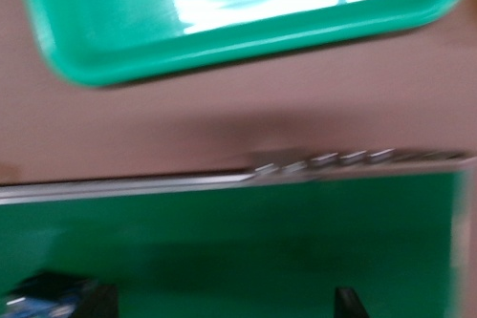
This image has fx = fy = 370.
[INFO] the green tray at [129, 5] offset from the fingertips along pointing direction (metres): 0.09
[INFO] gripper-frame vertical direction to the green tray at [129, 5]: up
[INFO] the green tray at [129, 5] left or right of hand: left
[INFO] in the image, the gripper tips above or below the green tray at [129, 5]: below
